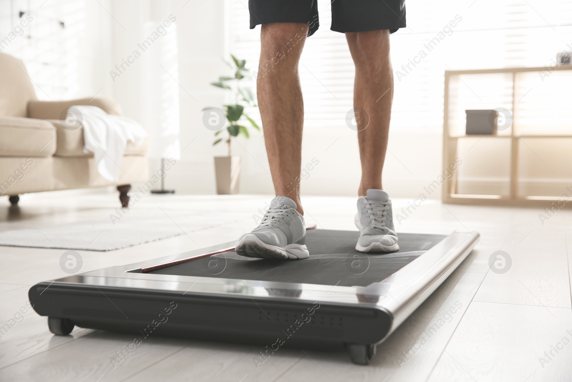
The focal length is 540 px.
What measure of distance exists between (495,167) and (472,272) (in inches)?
102

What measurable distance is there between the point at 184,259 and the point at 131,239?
824 millimetres

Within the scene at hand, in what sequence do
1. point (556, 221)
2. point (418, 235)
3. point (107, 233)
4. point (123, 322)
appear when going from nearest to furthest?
point (123, 322) → point (418, 235) → point (107, 233) → point (556, 221)

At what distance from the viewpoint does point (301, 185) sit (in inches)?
190

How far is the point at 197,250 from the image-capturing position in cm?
126

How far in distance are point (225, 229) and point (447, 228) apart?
0.95 metres

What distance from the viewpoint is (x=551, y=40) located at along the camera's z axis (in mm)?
4066

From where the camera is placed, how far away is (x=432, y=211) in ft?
10.4

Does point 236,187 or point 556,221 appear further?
point 236,187

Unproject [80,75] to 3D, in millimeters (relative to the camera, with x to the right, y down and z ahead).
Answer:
(-1792, -1007, 4672)

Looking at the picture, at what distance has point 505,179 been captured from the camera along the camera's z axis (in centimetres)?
366

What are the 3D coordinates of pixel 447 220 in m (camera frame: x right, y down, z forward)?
(0.81, 0.15, 2.67)

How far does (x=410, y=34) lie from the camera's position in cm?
439

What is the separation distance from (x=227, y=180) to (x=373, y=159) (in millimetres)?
3257

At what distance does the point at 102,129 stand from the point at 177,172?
7.22 ft

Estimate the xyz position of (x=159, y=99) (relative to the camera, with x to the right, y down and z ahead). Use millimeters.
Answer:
(-1129, -812, 4770)

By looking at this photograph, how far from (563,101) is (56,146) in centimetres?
314

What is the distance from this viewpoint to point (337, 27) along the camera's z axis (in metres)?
1.37

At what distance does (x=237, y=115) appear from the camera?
14.7ft

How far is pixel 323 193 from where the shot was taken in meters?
4.69

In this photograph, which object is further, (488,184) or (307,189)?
(307,189)

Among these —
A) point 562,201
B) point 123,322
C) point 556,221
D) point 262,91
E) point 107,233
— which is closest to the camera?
point 123,322
